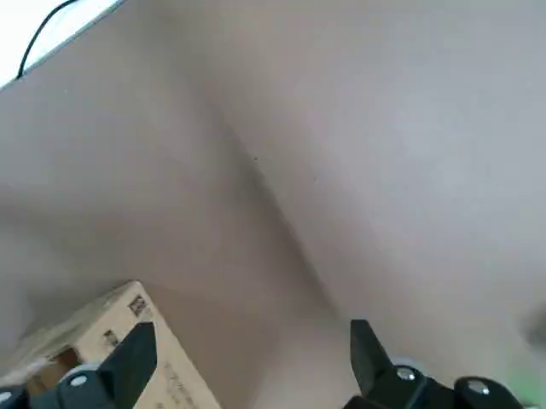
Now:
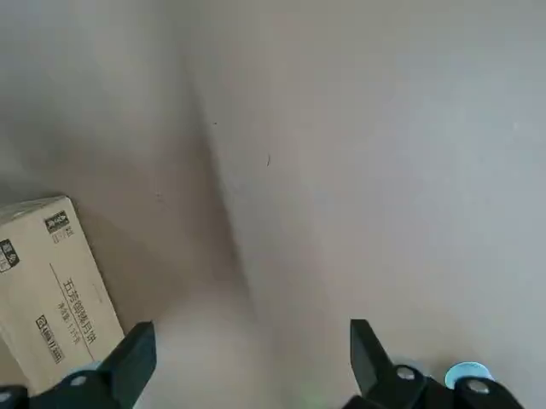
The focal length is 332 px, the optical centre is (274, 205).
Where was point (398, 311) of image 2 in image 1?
[483, 275]
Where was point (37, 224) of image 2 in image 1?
[124, 310]
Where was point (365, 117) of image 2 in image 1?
[386, 108]
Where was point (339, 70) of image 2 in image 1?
[350, 78]
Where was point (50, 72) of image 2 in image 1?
[96, 167]
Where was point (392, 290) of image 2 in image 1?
[470, 256]
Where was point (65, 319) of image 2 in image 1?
[177, 404]
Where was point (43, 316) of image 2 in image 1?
[161, 404]
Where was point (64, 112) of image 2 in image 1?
[116, 199]
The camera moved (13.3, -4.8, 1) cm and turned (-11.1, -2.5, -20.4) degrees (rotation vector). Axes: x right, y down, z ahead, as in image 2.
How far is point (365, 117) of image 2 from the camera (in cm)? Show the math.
Same point in image 1: (386, 108)
Lens distortion: small
Corrected for the turn = (386, 108) rotated by (11.1, 2.5, 20.4) degrees = (452, 86)
Shift in x = 452 - 365 = 87 px
Pixels from centre = 452 - 274 = 178 px
Depth = (focal length * move right - pixels from centre * move ahead) / shift = (332 * 13.3 - 178 * 1) / 87 = (4415.6 - 178) / 87 = 4237.6 / 87 = 48.7 cm
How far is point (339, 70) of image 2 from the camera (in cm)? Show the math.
Same point in image 1: (350, 78)
Lens distortion: small
Corrected for the turn = (350, 78) rotated by (11.1, 2.5, 20.4) degrees = (429, 39)
Shift in x = 429 - 339 = 90 px
Pixels from centre = 429 - 274 = 155 px
Depth = (focal length * move right - pixels from centre * move ahead) / shift = (332 * 13.3 - 155 * 1) / 90 = (4415.6 - 155) / 90 = 4260.6 / 90 = 47.3 cm
